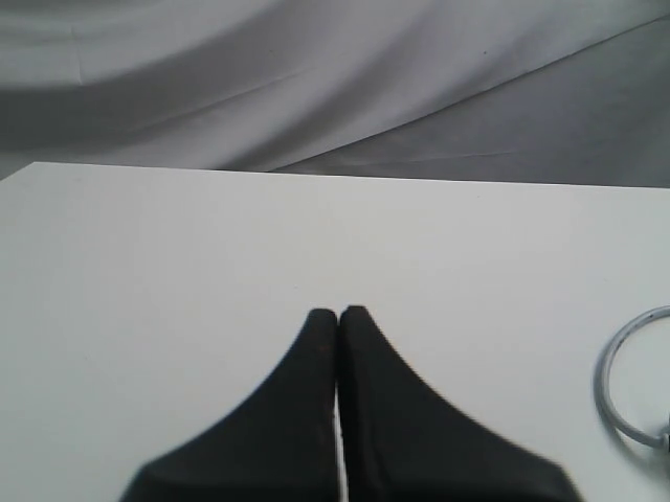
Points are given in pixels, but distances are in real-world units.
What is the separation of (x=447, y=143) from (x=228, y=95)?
1.671 feet

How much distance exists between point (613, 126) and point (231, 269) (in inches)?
40.79

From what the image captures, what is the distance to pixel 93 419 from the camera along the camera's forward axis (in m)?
0.346

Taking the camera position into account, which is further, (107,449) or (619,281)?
(619,281)

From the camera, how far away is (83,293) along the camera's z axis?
475 mm

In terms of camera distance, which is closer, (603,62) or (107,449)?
(107,449)

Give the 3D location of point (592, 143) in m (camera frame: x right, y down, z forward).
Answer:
(0.595, -0.193, 1.195)

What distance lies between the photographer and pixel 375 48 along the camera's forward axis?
108.3 centimetres

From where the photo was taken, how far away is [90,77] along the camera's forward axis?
42.81 inches

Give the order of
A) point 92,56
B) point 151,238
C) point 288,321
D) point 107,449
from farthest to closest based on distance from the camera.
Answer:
point 92,56, point 151,238, point 288,321, point 107,449

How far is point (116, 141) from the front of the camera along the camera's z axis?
1.181 metres

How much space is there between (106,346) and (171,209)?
9.51 inches

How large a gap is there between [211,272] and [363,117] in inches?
30.01

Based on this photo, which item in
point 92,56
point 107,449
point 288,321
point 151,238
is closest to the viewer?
point 107,449

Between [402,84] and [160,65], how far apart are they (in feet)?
1.688

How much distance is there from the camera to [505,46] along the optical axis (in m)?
1.097

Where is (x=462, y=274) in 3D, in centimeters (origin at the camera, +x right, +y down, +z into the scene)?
(12.0, 4.4, 48.0)

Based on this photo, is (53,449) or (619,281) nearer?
(53,449)

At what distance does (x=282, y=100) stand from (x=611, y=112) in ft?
2.419

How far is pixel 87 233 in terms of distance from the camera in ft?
1.877

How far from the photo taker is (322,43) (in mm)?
1076

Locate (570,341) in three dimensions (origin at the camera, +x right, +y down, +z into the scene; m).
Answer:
(0.181, 0.087, 0.398)

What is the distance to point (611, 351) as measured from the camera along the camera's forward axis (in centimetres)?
37.9
